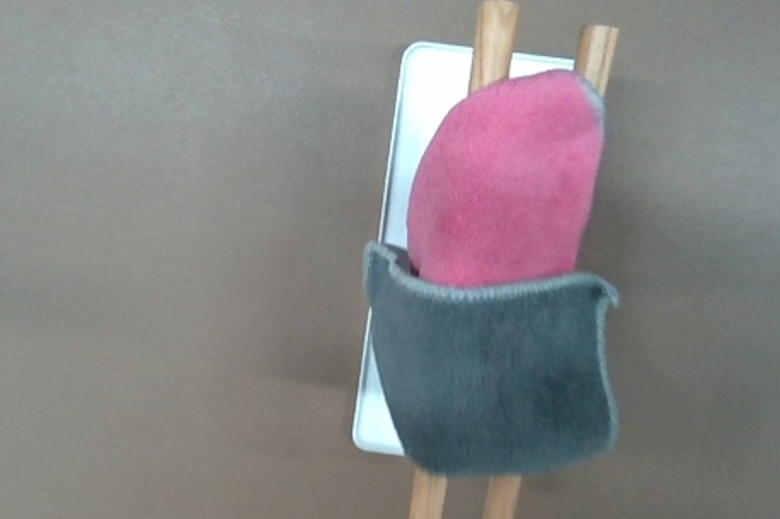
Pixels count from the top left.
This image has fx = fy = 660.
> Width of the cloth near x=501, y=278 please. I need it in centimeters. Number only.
7.2
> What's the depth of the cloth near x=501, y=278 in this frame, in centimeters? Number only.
26.3
